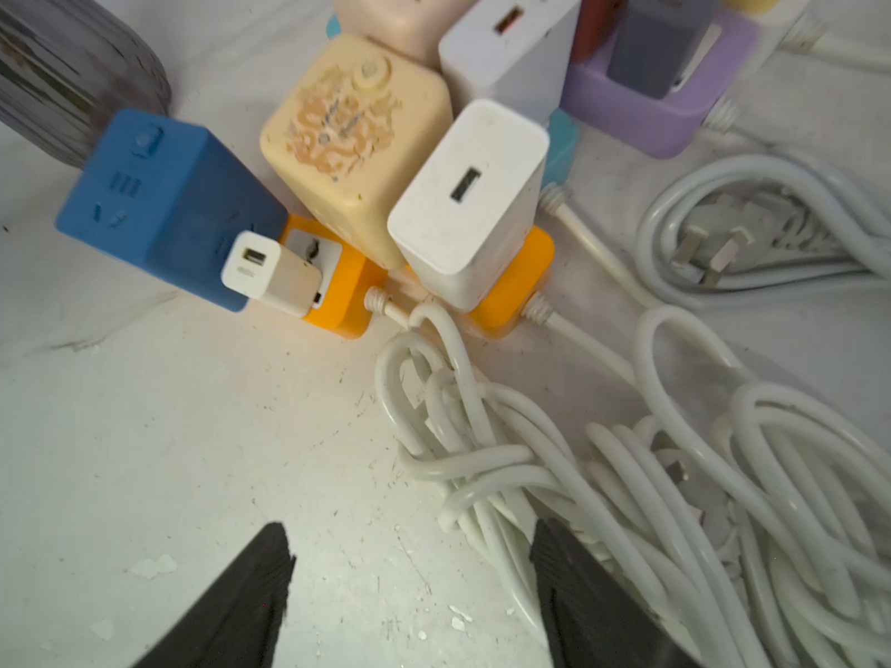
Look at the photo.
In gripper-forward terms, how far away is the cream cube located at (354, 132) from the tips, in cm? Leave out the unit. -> 8.4
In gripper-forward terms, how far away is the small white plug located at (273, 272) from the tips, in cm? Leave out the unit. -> 8.8
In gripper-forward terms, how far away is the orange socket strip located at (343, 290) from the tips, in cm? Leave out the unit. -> 11.5
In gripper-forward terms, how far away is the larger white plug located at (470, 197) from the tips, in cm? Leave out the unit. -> 6.4
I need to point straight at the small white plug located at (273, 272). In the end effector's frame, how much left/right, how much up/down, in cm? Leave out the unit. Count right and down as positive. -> [-5.8, -3.7]
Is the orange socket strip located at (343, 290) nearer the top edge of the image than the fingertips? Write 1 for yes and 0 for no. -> 1
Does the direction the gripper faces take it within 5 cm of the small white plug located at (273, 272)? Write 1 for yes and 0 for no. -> 0
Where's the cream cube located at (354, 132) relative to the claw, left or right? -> left
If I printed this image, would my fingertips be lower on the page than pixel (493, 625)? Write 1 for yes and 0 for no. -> 0
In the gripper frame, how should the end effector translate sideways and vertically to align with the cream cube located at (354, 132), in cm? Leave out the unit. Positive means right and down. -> [-2.0, -8.7]
